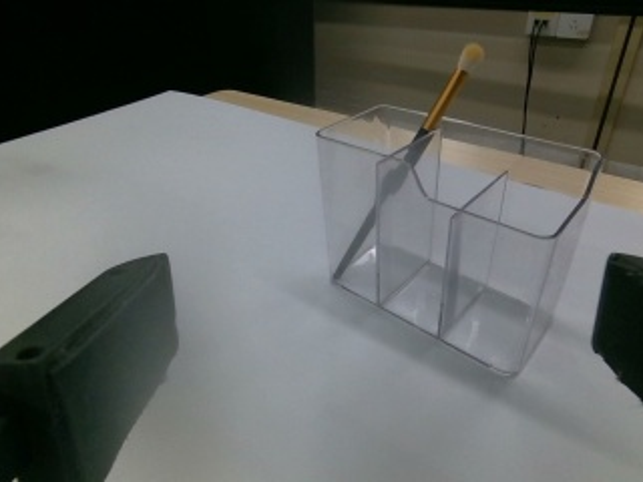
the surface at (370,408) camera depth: 8.1 in.
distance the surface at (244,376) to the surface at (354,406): 2.4 in.
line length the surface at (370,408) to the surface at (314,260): 4.8 in.
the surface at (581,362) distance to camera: 8.4 in.
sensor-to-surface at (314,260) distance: 12.0 in.
